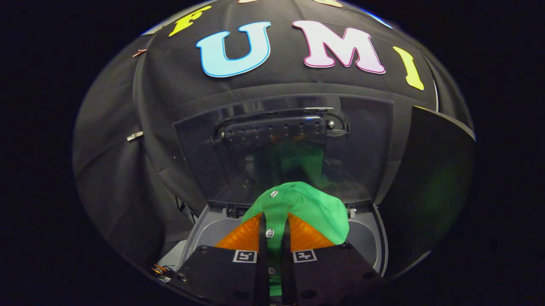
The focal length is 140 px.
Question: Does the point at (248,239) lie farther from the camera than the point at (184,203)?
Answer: No

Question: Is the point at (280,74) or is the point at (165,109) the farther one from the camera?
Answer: The point at (165,109)

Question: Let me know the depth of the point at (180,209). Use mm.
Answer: Around 802mm

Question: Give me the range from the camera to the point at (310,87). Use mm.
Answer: Around 415mm

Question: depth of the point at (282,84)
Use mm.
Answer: Around 419mm

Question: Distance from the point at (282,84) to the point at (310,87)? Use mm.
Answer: Around 97mm

